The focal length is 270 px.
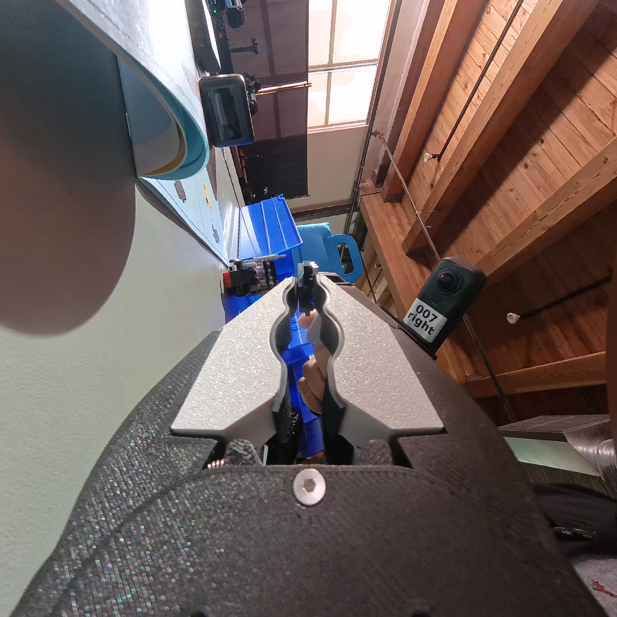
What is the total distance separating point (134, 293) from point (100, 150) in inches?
2.09

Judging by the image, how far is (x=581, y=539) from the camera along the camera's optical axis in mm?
228

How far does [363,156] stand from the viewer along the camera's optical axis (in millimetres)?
4463

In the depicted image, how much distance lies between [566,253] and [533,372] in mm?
1151

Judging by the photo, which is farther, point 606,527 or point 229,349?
point 606,527

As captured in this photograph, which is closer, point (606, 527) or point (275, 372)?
point (275, 372)

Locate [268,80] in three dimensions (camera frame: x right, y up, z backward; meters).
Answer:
(-0.503, 2.822, -3.278)

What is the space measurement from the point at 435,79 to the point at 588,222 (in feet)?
8.05

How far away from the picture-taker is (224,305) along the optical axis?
0.26 metres

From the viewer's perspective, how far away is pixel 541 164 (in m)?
2.41

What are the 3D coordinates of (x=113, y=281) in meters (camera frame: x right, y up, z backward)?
(-0.067, 0.009, -0.090)

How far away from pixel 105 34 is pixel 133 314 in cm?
8.0

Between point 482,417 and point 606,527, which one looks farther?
point 606,527

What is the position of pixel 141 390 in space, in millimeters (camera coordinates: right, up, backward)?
(-60, -29, -95)

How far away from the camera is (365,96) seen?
3888mm

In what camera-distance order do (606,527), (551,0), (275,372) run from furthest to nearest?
(551,0)
(606,527)
(275,372)

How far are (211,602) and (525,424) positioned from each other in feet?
9.21

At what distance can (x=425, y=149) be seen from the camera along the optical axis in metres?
3.98

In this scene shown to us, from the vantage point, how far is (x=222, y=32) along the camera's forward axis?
1.80 m

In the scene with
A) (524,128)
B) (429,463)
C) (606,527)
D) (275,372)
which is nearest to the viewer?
(429,463)

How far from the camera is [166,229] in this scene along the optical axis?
14.5cm

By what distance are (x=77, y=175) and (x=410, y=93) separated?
4.93 meters

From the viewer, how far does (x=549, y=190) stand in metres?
2.39
